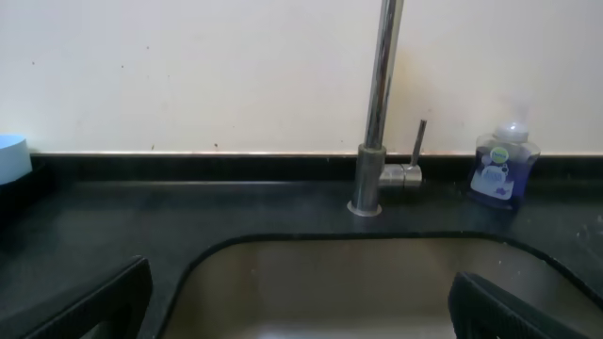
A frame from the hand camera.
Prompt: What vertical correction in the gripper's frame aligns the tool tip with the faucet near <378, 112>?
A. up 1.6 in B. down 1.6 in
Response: B. down 1.6 in

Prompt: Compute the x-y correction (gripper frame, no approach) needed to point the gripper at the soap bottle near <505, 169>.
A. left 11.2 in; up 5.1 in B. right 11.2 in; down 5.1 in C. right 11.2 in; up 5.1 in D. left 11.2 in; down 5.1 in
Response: B. right 11.2 in; down 5.1 in

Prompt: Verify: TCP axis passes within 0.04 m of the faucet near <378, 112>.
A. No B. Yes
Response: A. No

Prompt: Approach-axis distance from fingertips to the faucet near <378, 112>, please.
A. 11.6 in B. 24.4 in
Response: A. 11.6 in

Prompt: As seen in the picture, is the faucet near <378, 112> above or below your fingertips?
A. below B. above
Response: B. above

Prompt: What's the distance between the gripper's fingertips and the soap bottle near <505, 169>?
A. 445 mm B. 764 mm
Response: A. 445 mm

